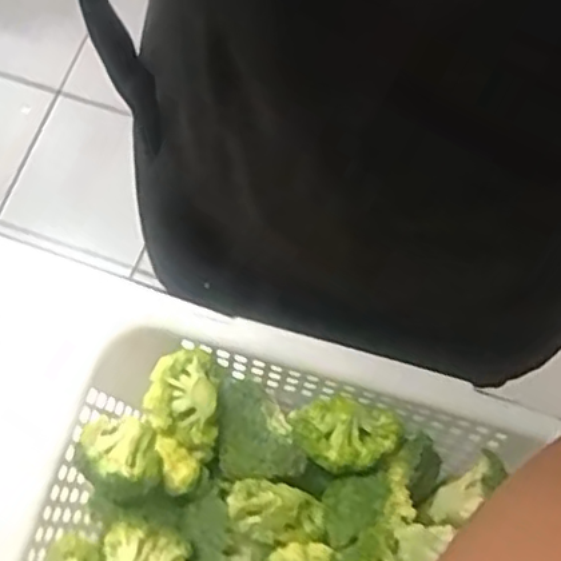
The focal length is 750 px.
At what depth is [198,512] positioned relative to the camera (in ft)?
1.502

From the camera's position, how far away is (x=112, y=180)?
149.7cm

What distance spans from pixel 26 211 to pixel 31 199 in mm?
26

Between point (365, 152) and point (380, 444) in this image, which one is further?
point (380, 444)

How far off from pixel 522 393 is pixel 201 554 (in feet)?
0.648

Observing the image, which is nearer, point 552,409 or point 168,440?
point 552,409

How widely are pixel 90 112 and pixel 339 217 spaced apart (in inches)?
48.81

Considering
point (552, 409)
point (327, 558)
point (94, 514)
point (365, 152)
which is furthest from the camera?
point (94, 514)

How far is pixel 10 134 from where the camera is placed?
156.5cm

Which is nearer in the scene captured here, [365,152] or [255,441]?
[365,152]

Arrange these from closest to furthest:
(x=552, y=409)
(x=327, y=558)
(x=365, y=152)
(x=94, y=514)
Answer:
(x=365, y=152)
(x=552, y=409)
(x=327, y=558)
(x=94, y=514)

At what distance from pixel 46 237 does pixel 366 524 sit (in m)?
1.171

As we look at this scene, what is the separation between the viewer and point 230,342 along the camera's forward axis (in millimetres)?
445

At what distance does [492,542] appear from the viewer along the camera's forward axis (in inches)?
12.72

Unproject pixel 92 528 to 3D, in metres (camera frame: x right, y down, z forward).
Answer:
(-0.113, 0.145, 0.462)

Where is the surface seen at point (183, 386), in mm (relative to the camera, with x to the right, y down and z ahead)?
(-56, 58, 432)

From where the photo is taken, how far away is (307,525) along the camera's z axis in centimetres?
44.0

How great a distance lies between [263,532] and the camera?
438 millimetres

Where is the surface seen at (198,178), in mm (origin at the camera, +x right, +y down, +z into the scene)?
(-52, -65, 464)

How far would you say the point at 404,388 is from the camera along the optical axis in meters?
0.429

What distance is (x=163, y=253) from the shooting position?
26.90 inches

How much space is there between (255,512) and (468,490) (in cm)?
12.5

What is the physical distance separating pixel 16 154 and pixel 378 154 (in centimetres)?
141.9
